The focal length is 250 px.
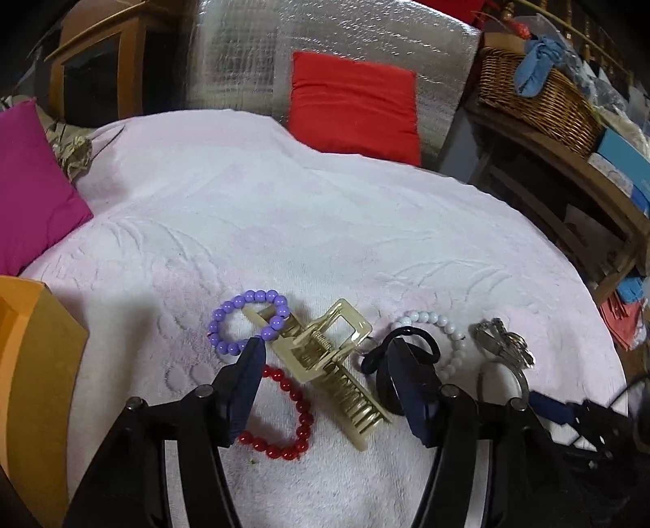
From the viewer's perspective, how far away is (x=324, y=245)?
0.248 m

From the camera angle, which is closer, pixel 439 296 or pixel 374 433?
pixel 374 433

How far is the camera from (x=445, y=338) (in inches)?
7.38

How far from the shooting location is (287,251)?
0.234m

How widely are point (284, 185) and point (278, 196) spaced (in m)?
0.029

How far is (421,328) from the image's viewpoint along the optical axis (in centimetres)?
19.3

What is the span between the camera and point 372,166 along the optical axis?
465 millimetres

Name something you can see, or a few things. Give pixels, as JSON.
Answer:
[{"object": "whole purple bead bracelet", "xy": [248, 323]}, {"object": "orange box", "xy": [37, 366]}, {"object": "black hair ties", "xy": [384, 390]}, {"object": "wicker basket", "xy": [540, 98]}, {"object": "red bead bracelet", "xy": [289, 410]}]

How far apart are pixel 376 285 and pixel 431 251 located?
0.104 m

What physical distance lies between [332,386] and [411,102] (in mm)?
853

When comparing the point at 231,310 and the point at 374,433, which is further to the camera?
the point at 231,310

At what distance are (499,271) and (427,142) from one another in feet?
2.572

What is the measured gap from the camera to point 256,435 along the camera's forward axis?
0.125m

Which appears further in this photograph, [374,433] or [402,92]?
[402,92]

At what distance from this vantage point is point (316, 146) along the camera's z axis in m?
0.578

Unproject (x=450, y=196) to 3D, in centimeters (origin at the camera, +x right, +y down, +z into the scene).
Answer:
(25.3, -16.4, 43.4)

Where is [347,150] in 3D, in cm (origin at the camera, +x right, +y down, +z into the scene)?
(6.2, -33.3, 58.8)

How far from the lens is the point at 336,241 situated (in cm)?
25.6
